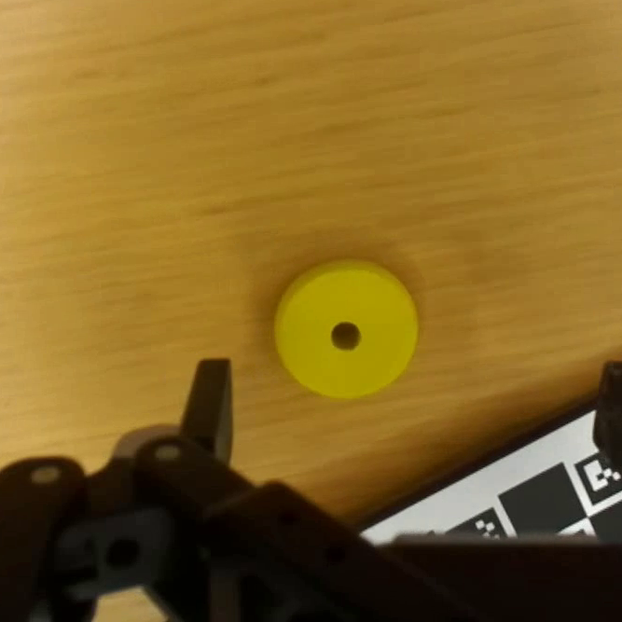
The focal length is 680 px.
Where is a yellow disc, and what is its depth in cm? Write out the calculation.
Position in the image: (345, 311)
Edges: (275, 329), (417, 329)
Apparent span = 417 - 275 = 142 px
True span: about 3.6 cm
Distance from the camera = focal length * true span / apparent span = 680 * 3.6 / 142 = 17.2 cm
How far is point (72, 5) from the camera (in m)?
0.16
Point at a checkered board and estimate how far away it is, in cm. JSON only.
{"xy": [544, 488], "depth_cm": 18.7}
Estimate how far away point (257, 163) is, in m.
0.17
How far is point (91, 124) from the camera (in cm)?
16.8
